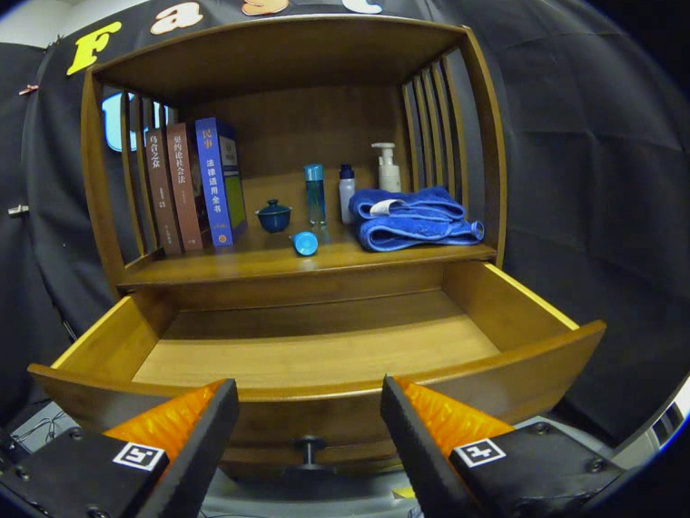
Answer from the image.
Is the folded blue towel located at (417, 208) farther from the camera than the cabinet located at (294, 155), or is it the other way around? Format: JSON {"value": "cabinet"}
Is the round blue cap located at (305, 243) farther from the camera than the wooden drawer located at (317, 355), or is it the other way around? Format: JSON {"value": "round blue cap"}
Is the countertop located at (267, 263) farther from the camera than the small dark blue lidded cup located at (273, 215), or is it the other way around? Format: JSON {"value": "small dark blue lidded cup"}
Is the spot at pixel (138, 437) farther from the camera than the white pump bottle located at (388, 167), or is it the other way around? Format: JSON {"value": "white pump bottle located at (388, 167)"}
Is the spot at pixel (220, 351) farther from the camera than the spot at pixel (341, 133), or is it the other way around? Format: JSON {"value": "spot at pixel (341, 133)"}
Is the spot at pixel (283, 85) farther from the camera than the spot at pixel (441, 432), or is it the other way around? Format: JSON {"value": "spot at pixel (283, 85)"}
How far does the spot at pixel (244, 143) lie from the point of view of this shot? Measure in centimetres. Format: JSON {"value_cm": 61.7}
